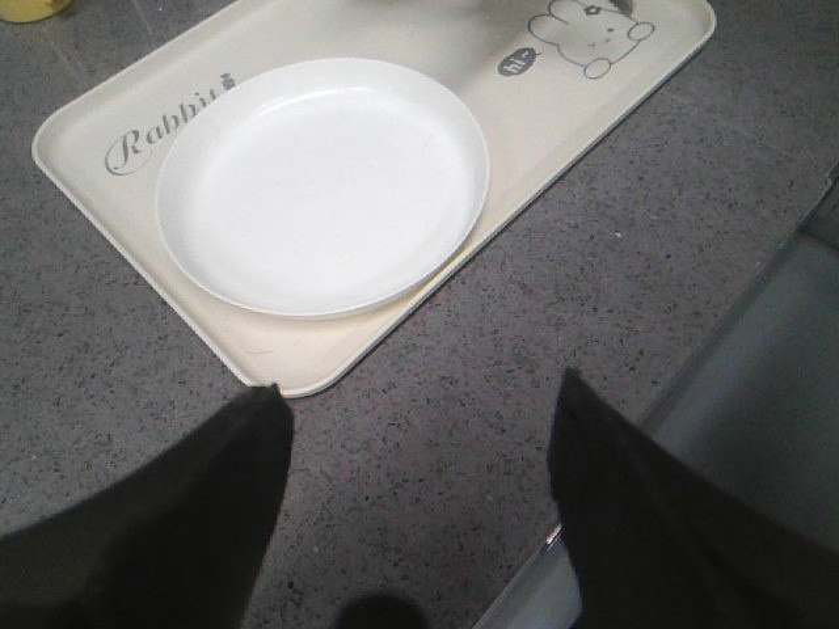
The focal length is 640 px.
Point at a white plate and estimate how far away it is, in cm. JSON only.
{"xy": [324, 186], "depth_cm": 37.2}
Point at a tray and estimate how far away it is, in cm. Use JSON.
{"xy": [548, 72], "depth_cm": 41.2}
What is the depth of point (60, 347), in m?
0.333
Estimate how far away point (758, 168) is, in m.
0.361
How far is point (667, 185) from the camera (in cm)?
35.9
